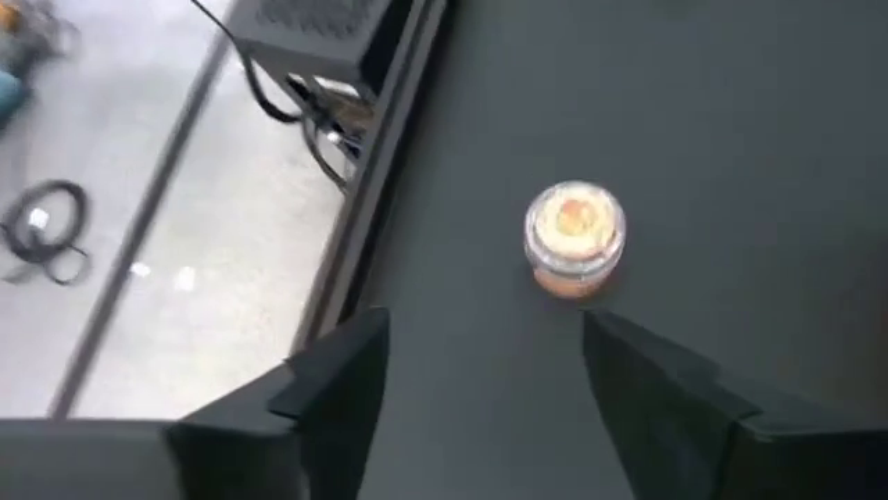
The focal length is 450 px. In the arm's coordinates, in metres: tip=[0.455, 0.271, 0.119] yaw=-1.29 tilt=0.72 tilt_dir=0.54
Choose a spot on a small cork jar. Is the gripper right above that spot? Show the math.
Small cork jar: at (575, 221)
Spot straight below the gripper: (522, 372)
Error right in the image: about 0.027 m
Error up in the image: about 0.050 m
Image right, in the arm's axes = (cos(yaw), sin(yaw)) = (cos(-1.29), sin(-1.29)) = (0.277, -0.961)
Image up, in the arm's axes = (-sin(yaw), cos(yaw)) = (0.961, 0.277)
Move = error right * image right + error up * image up = 0.027 * (0.277, -0.961) + 0.050 * (0.961, 0.277) = (0.056, -0.012) m
Target = tip + move = (0.455, 0.271) + (0.056, -0.012) = (0.511, 0.259) m
Length of the move = sqrt(0.056^2 + (-0.012)^2) = 0.057 m
Lined up (within 0.02 m)? 0.057 >= 0.02, so no
